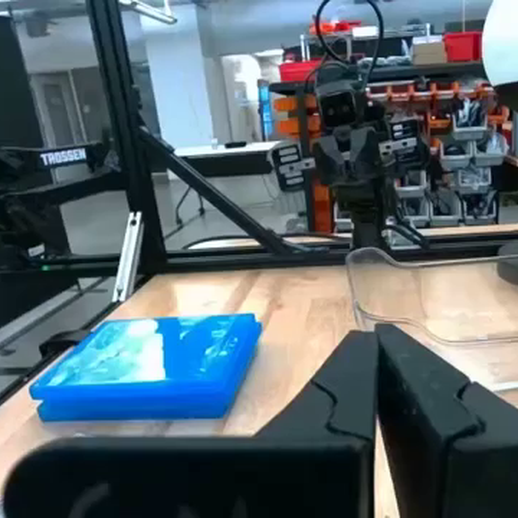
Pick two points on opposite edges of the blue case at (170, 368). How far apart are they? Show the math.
Physical size: about 18.4 cm
Endpoints: (42, 375), (248, 365)
Apparent size = sqrt((248 - 42)^2 + (375 - 365)^2) = 206 px
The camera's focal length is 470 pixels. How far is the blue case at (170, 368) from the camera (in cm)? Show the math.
Depth = focal length * physical size / apparent size = 470 * 18.4 / 206 = 42.0 cm
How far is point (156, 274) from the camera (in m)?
0.77
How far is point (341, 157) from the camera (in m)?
0.54
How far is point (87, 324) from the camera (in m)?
0.60
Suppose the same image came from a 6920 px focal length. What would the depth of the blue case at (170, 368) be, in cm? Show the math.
Depth = focal length * physical size / apparent size = 6920 * 18.4 / 206 = 618.1 cm
